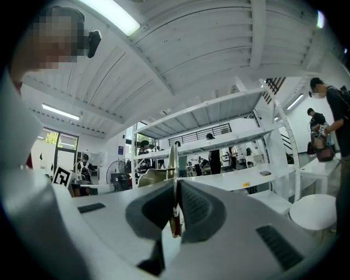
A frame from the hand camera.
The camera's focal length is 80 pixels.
The distance from the camera to the spot at pixel (234,121) is 5.25 m.
The distance from the camera to the spot at pixel (161,92) is 1.82 m.
The distance from the camera to the spot at pixel (123,124) is 2.54 m.
The distance from the camera to the spot at pixel (182,126) is 1.41 m.
